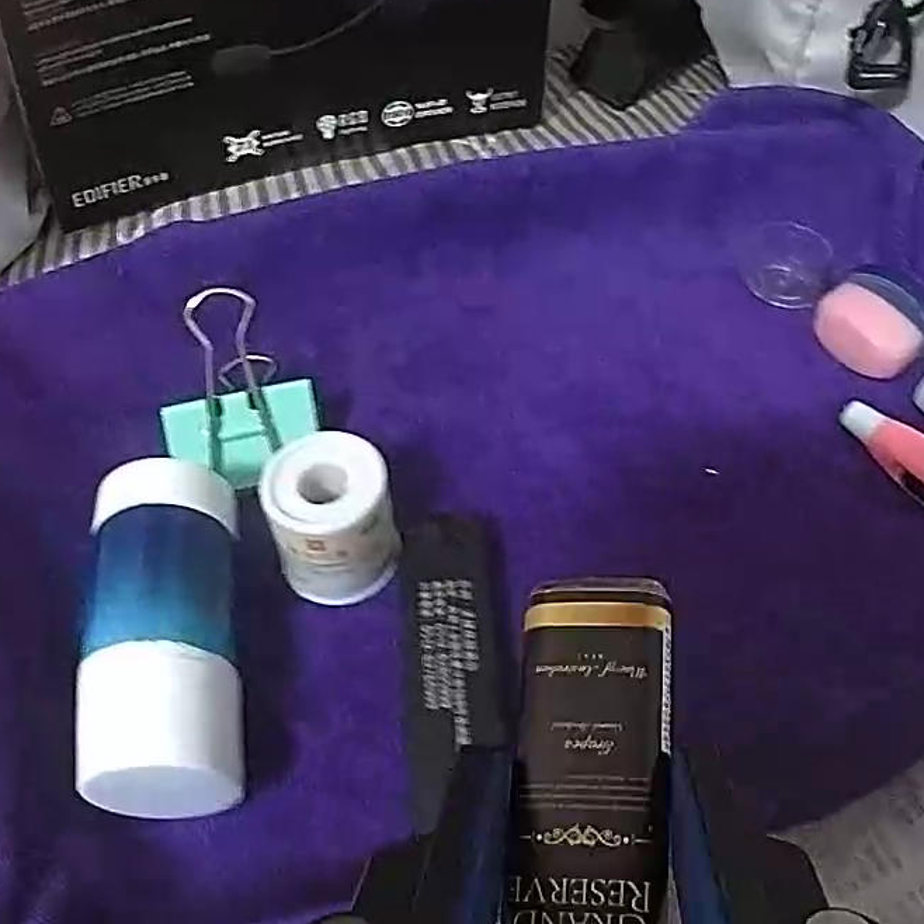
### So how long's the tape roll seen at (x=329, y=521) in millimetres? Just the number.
41

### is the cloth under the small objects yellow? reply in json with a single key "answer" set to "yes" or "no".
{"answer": "no"}

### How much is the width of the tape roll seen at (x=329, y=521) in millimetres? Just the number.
28

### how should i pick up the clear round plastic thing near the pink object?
grip it gently by its edges, since it looks like thin plastic that could crack or bend.

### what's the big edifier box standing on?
it's standing on a striped grey and white cloth behind the purple one.

